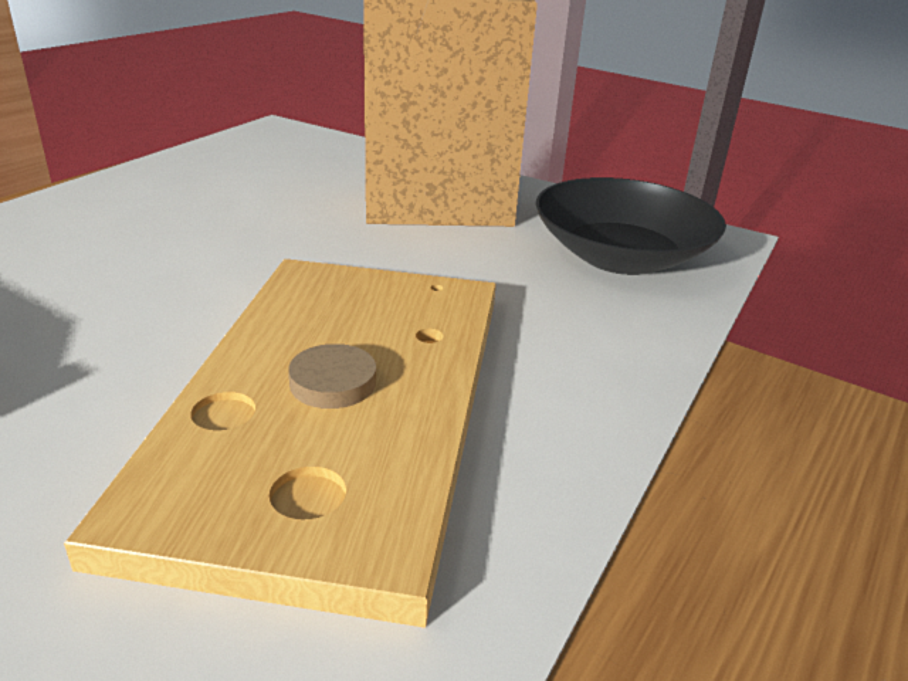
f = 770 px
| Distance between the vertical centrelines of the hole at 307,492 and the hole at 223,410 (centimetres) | 5.6 |
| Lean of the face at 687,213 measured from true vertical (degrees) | 40 |
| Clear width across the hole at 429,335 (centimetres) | 1.2 |
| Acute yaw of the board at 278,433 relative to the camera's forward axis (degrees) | 7 |
